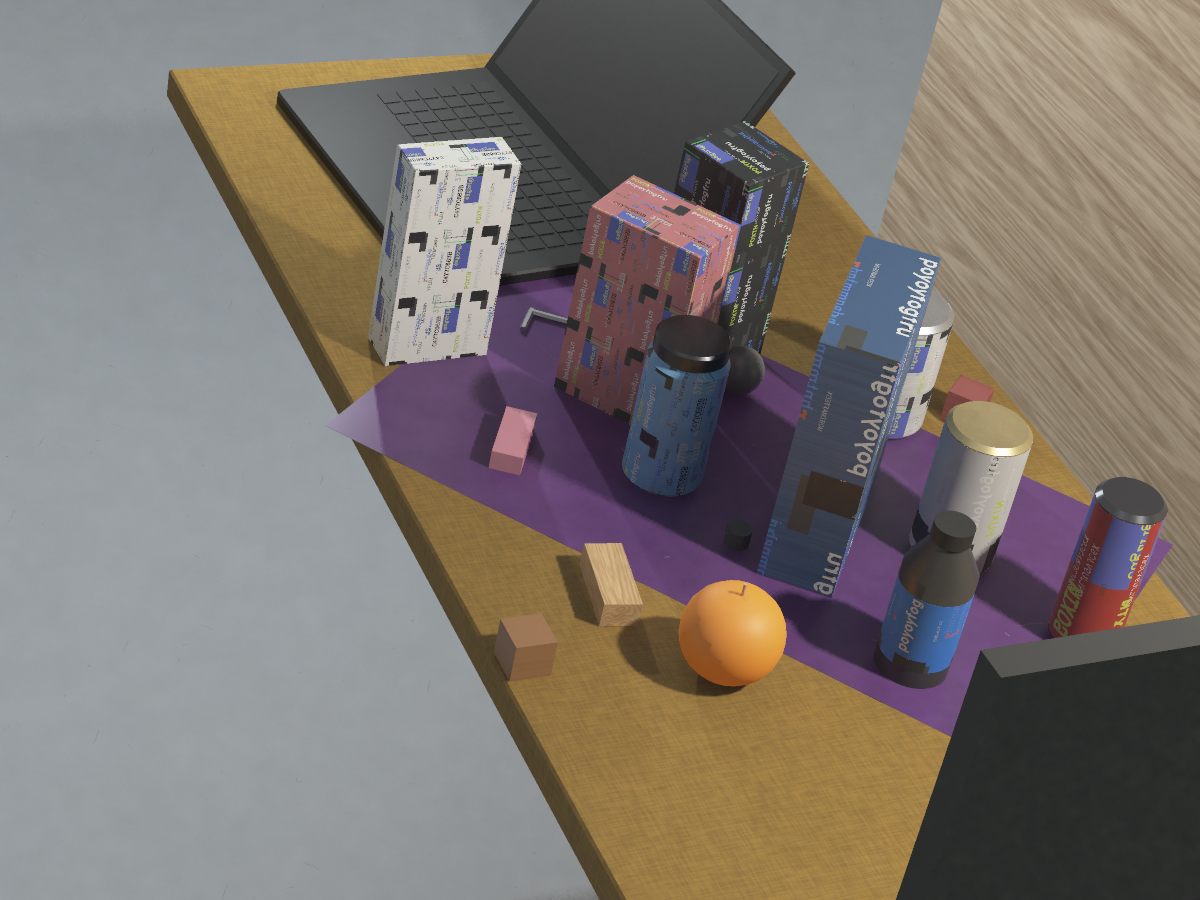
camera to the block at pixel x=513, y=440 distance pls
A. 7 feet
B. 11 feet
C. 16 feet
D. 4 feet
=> A. 7 feet
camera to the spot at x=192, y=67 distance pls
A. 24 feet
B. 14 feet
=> B. 14 feet
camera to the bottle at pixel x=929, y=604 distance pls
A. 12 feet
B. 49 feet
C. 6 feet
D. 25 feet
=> C. 6 feet
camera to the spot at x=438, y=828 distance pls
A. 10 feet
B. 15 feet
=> A. 10 feet
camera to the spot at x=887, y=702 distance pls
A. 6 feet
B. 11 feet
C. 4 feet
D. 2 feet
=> A. 6 feet
